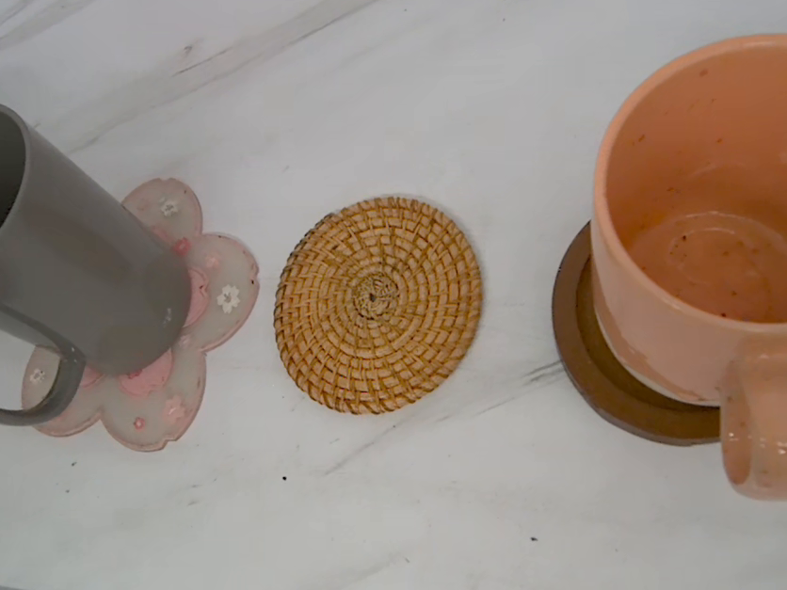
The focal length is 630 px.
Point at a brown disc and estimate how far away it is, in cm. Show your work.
Pixel: (379, 294)
Opposite edges: (377, 199), (377, 412)
Size in the image = 412 - 199 = 213 px
Physical size ≈ 10.5 cm
Distance from the camera = focal length · physical size / size in the image = 630 · 10.5 / 213 = 31.1 cm
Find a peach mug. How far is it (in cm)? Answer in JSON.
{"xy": [775, 180], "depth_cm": 23.0}
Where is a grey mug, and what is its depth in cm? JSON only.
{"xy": [3, 234], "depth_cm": 23.7}
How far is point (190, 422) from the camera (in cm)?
32.7
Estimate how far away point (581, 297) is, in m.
0.278
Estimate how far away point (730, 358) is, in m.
0.182
